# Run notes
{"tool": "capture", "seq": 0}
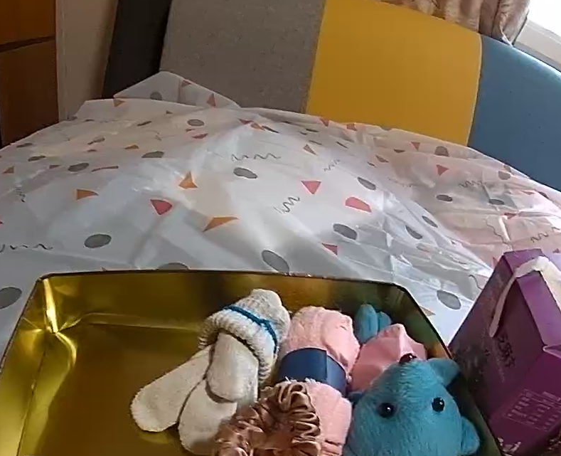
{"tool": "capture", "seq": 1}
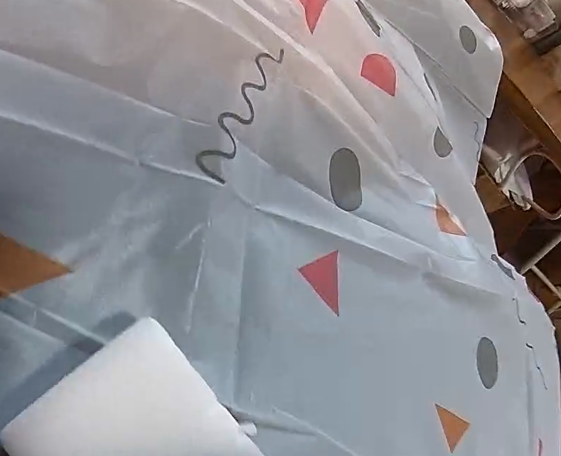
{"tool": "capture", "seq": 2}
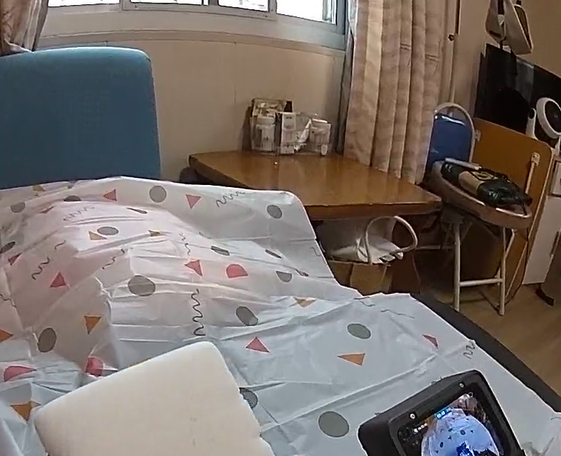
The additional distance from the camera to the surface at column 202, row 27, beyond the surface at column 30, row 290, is 76.2 cm.
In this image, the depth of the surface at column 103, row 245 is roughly 53.2 cm.
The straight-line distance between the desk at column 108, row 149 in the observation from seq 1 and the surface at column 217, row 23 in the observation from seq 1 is 6.4 cm.
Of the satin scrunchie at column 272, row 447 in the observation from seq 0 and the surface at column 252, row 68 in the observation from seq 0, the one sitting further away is the surface at column 252, row 68 in the observation from seq 0.
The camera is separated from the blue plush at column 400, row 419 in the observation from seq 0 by 21.1 cm.
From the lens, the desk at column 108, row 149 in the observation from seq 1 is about 12.7 cm away.
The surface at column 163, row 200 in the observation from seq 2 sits 75.3 cm from the camera.
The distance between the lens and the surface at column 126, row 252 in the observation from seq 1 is 13.3 cm.
